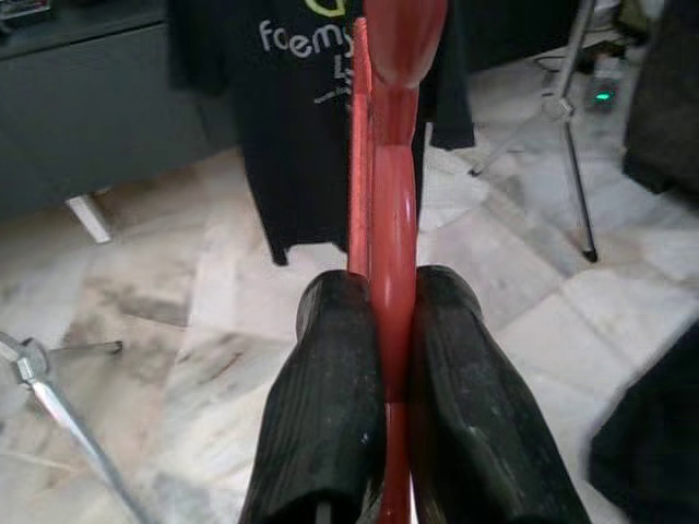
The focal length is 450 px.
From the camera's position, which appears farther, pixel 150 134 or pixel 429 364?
pixel 150 134

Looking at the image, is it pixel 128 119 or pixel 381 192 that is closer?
pixel 381 192

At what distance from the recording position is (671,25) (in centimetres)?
94.2

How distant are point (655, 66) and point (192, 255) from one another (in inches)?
47.06

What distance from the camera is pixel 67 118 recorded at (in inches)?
35.36

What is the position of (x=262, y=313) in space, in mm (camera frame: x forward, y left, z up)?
(1008, 208, -123)

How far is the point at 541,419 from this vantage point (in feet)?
0.200

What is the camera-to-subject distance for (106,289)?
109.7 cm

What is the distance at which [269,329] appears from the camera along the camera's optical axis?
981mm

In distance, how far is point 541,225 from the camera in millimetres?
1110

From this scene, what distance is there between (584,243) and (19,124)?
1232 millimetres

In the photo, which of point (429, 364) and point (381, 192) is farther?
point (381, 192)

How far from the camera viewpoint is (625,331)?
910mm

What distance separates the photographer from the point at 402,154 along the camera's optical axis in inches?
3.56

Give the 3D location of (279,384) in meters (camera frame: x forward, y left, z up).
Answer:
(0.065, 0.011, -0.019)

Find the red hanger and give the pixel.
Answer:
(391, 219)

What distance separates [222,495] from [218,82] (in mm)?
690

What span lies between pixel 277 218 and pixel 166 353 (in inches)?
16.27
